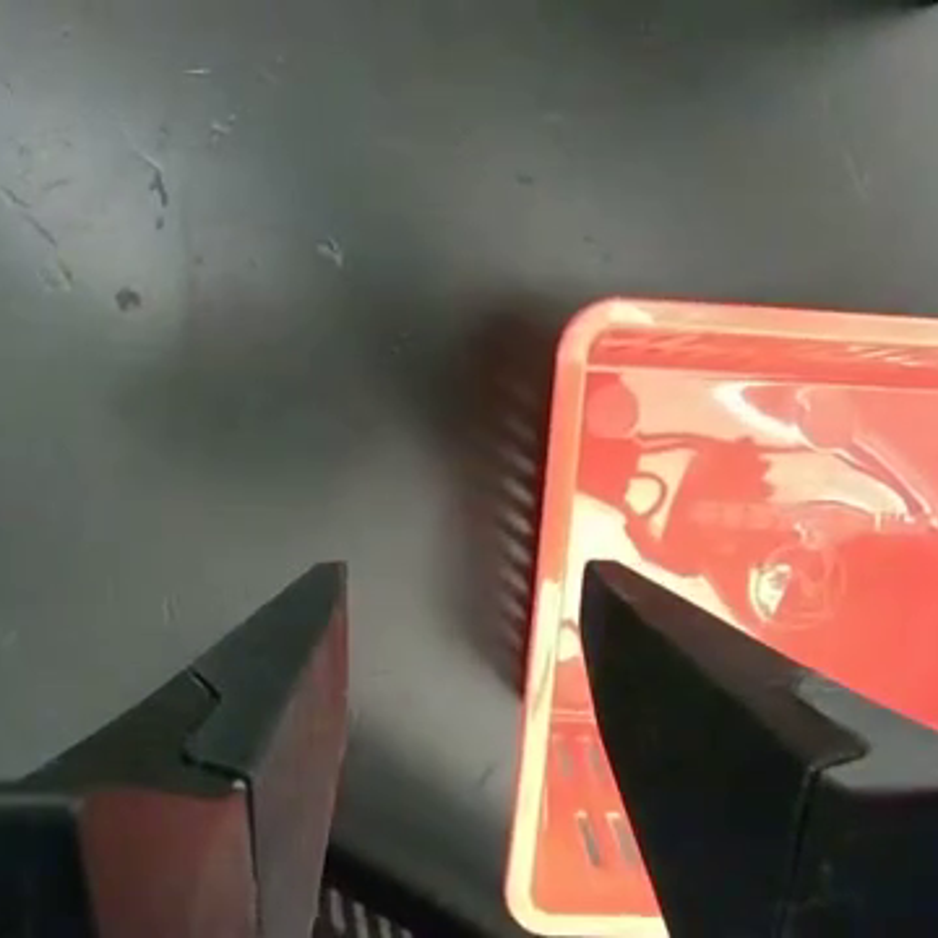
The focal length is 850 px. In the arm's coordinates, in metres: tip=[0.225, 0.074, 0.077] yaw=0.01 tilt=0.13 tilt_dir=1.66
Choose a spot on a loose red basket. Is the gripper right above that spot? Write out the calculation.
Loose red basket: pixel (855, 626)
Going straight down, the gripper lands at: (455, 458)
Offset right in the picture ~ 0.099 m
Offset up in the picture ~ -0.042 m
Picture right, in the arm's axes = (cos(yaw), sin(yaw)) = (cos(0.01), sin(0.01)) = (1.000, 0.010)
Picture up, in the arm's axes = (-sin(yaw), cos(yaw)) = (-0.010, 1.000)
Move = offset right * picture right + offset up * picture up = 0.099 * (1.000, 0.010) + (-0.042) * (-0.010, 1.000) = (0.099, -0.041) m
Target = tip + move = (0.225, 0.074) + (0.099, -0.041) = (0.324, 0.033) m
Length of the move = sqrt(0.099**2 + (-0.041)**2) = 0.107 m
Lined up (within 0.02 m)? 0.107 >= 0.02, so no
